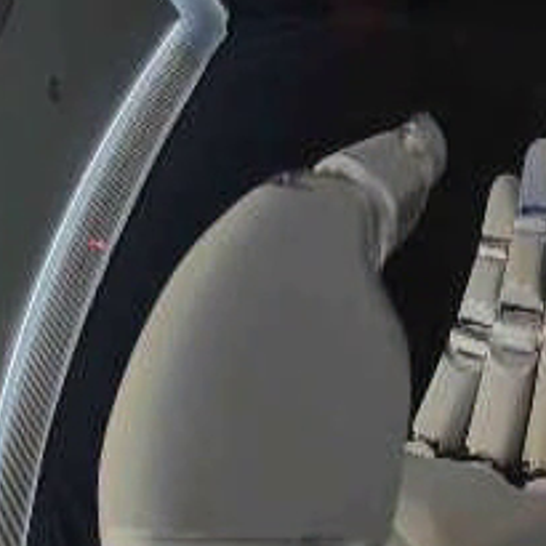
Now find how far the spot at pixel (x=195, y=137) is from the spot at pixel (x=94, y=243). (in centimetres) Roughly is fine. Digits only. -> 54
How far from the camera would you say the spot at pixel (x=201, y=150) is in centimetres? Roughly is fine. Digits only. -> 133
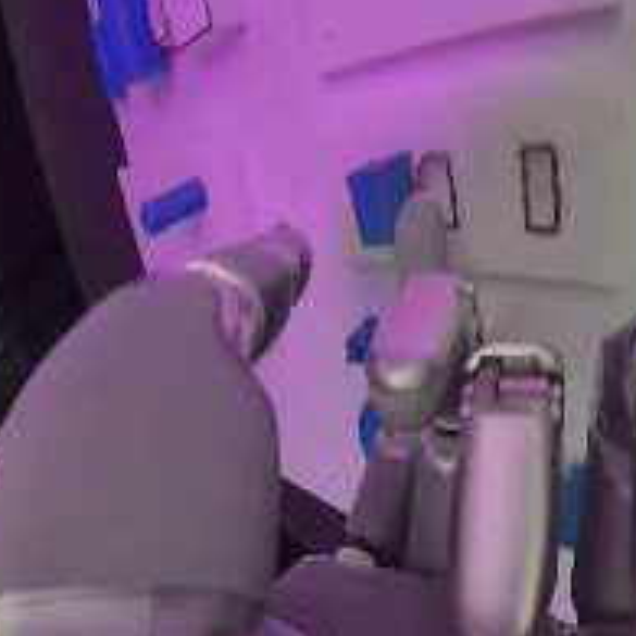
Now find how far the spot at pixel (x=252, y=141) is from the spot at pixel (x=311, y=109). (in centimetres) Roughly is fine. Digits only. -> 4
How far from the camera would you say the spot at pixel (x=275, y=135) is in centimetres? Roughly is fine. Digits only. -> 20
